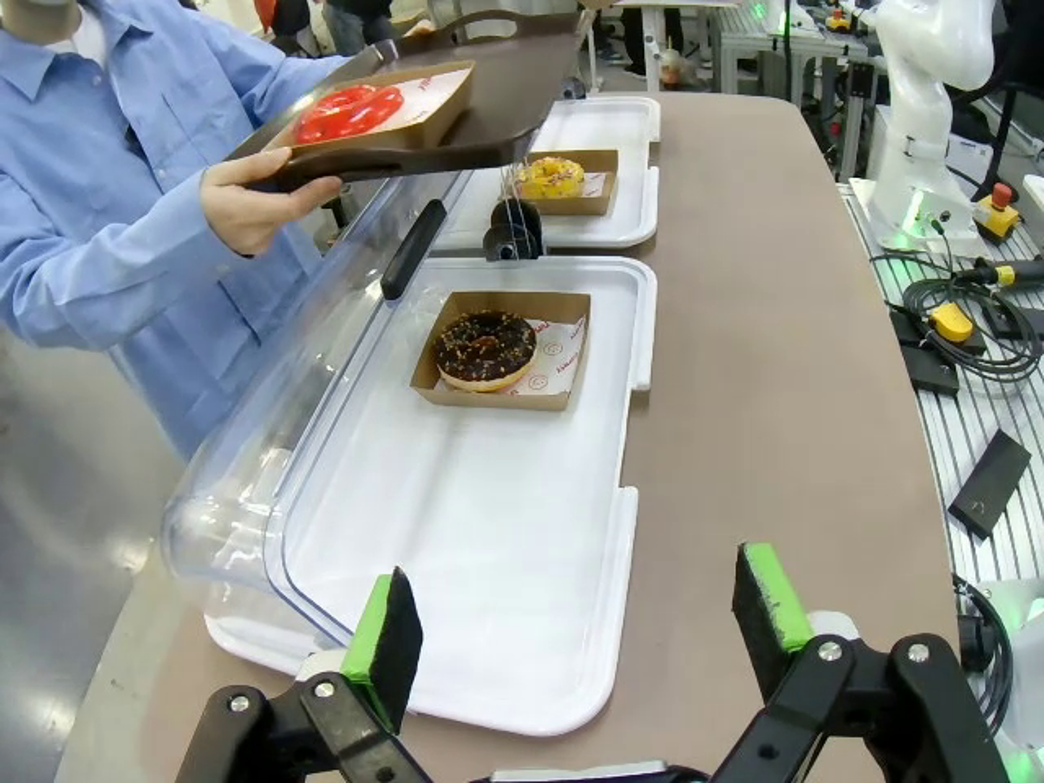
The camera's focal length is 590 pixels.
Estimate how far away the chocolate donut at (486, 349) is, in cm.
53.7
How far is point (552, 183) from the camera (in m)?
0.710
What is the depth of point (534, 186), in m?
0.710
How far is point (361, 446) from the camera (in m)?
0.505
